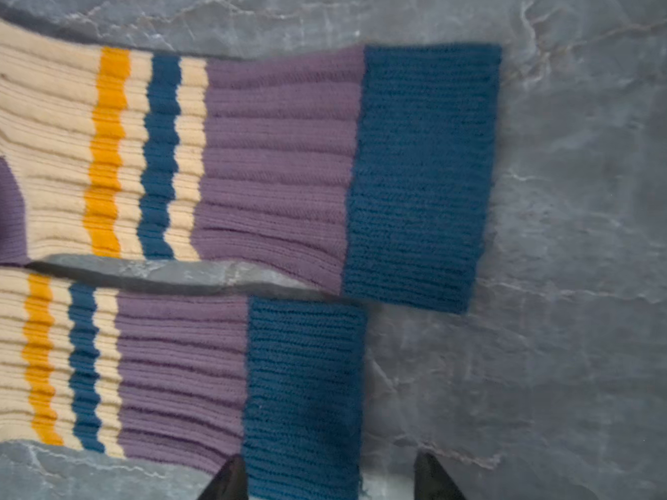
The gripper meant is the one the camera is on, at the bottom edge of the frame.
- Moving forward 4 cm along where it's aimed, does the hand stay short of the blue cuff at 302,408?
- no
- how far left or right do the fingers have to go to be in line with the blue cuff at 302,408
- I'd say 1.0 cm left.
